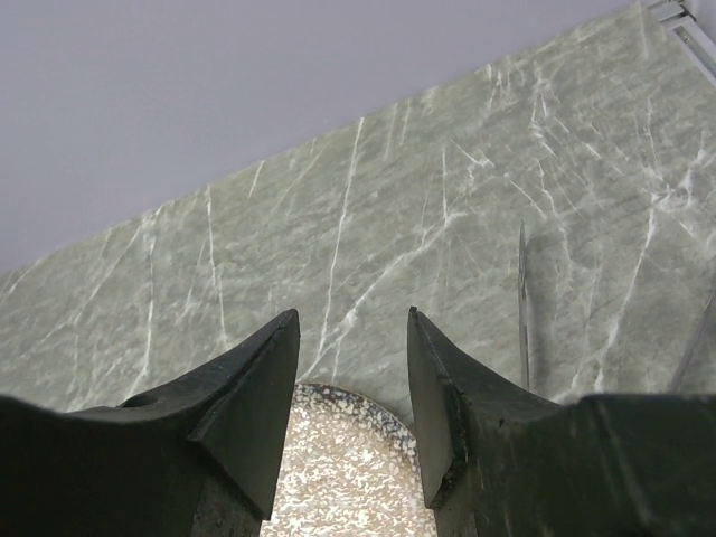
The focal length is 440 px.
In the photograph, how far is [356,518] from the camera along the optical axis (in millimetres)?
328

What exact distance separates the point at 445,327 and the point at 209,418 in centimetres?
32.6

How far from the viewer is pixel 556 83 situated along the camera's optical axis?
0.46 metres

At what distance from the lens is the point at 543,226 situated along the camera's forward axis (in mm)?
388

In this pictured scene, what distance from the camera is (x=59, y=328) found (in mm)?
612

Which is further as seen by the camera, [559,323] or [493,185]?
[493,185]

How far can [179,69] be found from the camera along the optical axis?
19.12 inches

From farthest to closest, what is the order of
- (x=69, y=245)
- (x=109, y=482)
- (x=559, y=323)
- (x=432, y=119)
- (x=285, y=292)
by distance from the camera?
(x=69, y=245)
(x=432, y=119)
(x=285, y=292)
(x=559, y=323)
(x=109, y=482)

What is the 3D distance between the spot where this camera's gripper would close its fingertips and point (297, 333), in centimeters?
1.9

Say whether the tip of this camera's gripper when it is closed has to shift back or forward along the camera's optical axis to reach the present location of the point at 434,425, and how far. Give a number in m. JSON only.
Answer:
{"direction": "back", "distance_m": 0.062}

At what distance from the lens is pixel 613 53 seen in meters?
0.45

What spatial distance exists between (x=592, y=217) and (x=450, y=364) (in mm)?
334

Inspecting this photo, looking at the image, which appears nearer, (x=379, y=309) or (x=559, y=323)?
(x=559, y=323)

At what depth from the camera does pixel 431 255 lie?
0.42 metres

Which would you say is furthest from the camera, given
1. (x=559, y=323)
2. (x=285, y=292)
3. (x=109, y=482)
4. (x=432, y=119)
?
(x=432, y=119)

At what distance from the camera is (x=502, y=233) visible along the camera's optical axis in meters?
0.40

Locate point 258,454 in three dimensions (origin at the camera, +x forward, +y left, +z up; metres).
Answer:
(0.099, 0.024, -0.043)

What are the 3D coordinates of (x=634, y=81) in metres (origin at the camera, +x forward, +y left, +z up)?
(0.420, -0.259, 0.179)

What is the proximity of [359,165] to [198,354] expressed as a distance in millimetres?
282

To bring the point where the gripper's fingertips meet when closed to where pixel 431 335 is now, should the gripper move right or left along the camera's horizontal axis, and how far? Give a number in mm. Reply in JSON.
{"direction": "right", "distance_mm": 22}

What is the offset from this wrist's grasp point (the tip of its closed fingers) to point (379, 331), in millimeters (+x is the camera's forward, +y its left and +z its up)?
(256, -17, -42)

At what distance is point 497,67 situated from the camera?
50.3cm

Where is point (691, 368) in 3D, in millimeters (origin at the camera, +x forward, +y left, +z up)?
(295, -220, -70)

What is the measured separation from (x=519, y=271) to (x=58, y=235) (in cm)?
70.1

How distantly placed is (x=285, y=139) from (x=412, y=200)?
218 millimetres

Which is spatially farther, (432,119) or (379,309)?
(432,119)

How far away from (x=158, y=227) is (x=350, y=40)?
37.2 cm
